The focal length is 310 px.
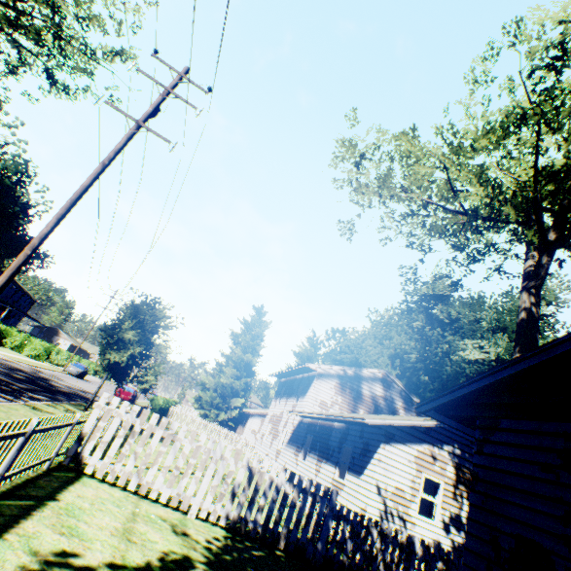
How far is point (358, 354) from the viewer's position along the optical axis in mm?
39191

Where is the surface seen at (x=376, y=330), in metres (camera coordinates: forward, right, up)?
(41.51, 12.08, -5.96)

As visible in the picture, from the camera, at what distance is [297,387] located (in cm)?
2605

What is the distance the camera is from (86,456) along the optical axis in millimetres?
7824

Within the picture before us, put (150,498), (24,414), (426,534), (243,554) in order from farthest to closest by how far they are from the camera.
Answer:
(426,534) → (24,414) → (150,498) → (243,554)

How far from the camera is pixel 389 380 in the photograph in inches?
977

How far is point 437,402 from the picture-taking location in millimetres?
7049

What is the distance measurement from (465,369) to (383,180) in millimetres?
23651

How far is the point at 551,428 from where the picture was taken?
5.21 metres

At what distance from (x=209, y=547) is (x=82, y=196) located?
29.6 feet

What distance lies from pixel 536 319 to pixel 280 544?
11465 mm

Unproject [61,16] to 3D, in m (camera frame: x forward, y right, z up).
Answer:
(16.40, -11.80, 14.18)

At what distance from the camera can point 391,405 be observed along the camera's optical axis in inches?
952

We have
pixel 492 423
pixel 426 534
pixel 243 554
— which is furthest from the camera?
pixel 426 534

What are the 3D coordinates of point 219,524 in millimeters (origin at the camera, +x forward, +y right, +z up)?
(8462, -1845, -6644)

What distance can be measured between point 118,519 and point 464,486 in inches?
529

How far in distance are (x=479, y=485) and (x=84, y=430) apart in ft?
30.1

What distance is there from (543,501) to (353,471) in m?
9.95

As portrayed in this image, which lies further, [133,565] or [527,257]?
[527,257]

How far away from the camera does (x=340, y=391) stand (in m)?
23.3

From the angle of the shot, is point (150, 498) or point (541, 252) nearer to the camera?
point (150, 498)

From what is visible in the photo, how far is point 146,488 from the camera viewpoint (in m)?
7.97

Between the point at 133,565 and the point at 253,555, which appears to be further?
the point at 253,555
